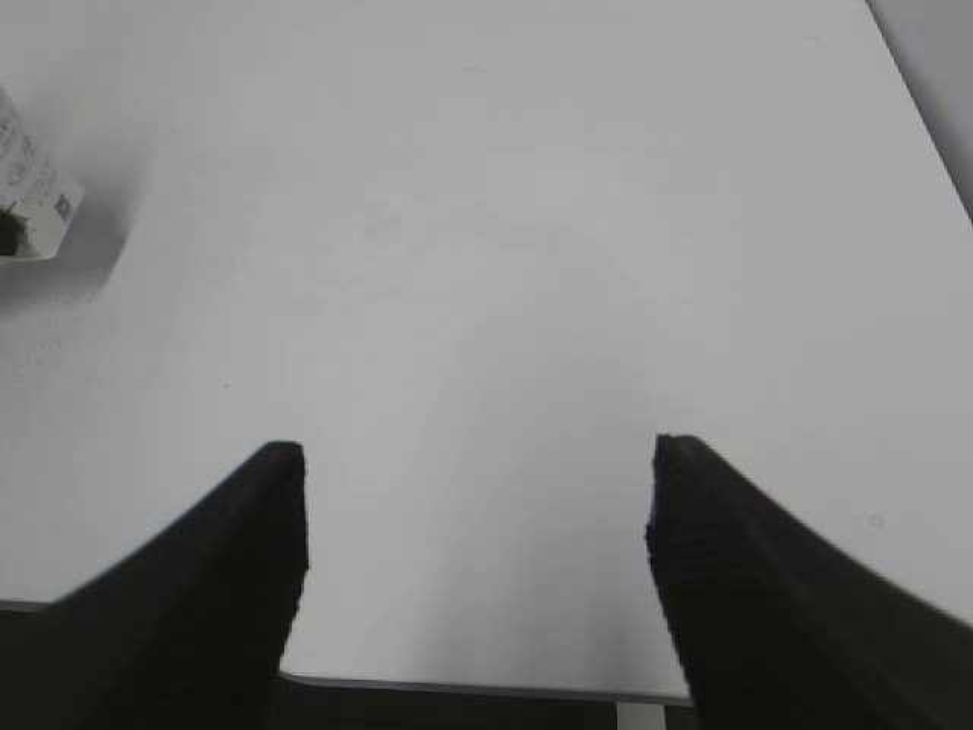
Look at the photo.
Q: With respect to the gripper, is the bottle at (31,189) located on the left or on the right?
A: Left, that's it.
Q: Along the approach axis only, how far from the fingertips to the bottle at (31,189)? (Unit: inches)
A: Around 10.7in to go.
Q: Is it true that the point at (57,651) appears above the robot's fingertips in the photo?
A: No.
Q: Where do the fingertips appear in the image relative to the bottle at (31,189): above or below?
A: The fingertips appear below the bottle at (31,189) in the image.
